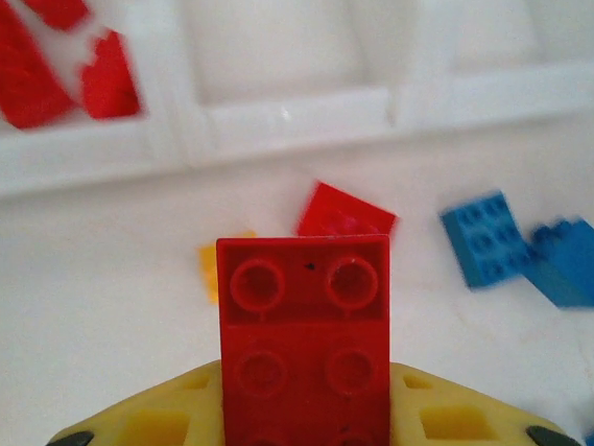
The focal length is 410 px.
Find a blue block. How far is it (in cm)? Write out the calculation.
Location: (491, 249)
Endpoints: (472, 201), (503, 280)
Size in the image = sqrt((503 - 472)^2 + (280 - 201)^2) = 85 px
Actual size ≈ 4.5 cm
Distance = focal length * actual size / size in the image = 410 * 4.5 / 85 = 21.7 cm
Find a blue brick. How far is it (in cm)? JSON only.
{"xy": [576, 270], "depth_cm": 21.1}
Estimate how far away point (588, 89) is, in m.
0.223
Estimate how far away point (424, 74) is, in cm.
19.5
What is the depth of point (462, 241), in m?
0.225
